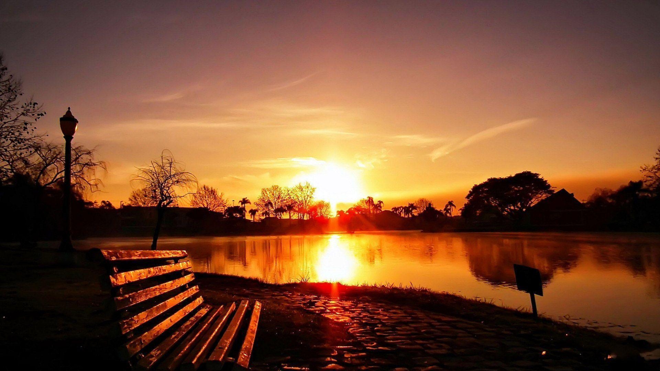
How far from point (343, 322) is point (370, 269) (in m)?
14.4

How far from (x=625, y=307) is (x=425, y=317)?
7.01m

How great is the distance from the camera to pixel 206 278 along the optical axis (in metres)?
15.6

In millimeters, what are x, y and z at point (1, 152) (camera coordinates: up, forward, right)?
(1250, 16109, -12391)

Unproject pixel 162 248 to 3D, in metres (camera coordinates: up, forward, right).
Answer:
(-5.76, 38.84, -15.26)

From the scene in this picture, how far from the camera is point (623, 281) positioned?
1659 cm

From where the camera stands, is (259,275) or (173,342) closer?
(173,342)

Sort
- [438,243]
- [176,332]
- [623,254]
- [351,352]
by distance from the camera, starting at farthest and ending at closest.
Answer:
1. [438,243]
2. [623,254]
3. [351,352]
4. [176,332]

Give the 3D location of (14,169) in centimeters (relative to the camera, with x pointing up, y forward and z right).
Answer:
(70, 1842, -1359)

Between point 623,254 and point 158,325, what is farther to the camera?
point 623,254

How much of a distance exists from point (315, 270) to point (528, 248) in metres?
21.7

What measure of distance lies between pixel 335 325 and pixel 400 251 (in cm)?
2683

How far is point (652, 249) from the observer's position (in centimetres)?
3209

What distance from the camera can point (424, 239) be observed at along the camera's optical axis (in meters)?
57.4

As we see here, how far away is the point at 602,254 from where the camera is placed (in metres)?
28.3

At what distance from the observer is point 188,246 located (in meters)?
45.1

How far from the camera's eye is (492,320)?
8.12 metres

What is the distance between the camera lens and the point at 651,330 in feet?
29.3

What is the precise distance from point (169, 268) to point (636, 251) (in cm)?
3504

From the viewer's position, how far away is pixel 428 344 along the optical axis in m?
6.30

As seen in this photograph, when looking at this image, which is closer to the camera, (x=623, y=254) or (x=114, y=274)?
(x=114, y=274)

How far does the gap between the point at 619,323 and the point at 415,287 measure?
6.07 metres

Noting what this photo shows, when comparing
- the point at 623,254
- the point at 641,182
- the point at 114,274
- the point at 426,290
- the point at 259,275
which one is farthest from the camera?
the point at 641,182
